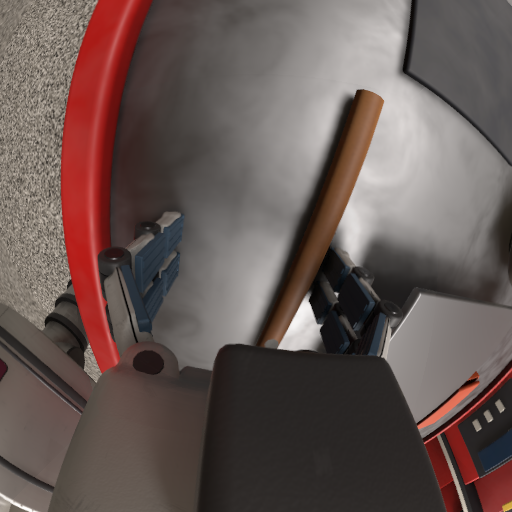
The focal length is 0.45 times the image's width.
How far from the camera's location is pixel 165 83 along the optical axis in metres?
0.104

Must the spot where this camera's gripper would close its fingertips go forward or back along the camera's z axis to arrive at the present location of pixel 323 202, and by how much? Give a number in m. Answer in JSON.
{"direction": "back", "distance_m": 0.023}

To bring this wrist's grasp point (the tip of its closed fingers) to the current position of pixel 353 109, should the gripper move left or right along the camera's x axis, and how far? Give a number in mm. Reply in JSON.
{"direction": "right", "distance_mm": 57}

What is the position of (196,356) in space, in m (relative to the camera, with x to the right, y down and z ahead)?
(-0.058, 0.098, 0.206)

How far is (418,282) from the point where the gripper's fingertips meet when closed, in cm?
15.0

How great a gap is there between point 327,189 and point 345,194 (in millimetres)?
11

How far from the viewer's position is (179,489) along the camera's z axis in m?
0.023

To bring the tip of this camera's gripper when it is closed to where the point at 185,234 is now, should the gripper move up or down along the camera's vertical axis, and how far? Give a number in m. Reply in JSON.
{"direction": "up", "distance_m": 0.023}

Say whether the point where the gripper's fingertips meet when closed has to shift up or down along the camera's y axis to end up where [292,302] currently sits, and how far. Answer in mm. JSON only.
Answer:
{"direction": "down", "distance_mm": 23}

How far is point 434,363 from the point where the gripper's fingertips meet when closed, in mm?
197

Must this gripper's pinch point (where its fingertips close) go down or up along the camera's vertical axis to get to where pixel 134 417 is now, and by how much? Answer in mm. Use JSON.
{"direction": "down", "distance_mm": 23}

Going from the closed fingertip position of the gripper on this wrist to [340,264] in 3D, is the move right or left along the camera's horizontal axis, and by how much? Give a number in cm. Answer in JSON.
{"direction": "right", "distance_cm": 5.4}

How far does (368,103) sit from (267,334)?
0.170m

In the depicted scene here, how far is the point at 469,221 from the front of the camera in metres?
0.144

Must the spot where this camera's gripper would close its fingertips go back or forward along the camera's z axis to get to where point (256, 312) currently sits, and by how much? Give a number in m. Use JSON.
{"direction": "forward", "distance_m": 0.030}

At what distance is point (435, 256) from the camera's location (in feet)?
0.522

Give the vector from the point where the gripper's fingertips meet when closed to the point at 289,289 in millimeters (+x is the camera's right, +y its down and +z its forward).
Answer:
(25, 14, 2)

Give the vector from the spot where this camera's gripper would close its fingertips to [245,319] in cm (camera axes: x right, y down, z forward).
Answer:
(-0.6, 4.3, 3.3)

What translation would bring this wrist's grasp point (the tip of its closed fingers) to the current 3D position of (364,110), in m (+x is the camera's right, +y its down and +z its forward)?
(0.061, -0.087, -0.051)
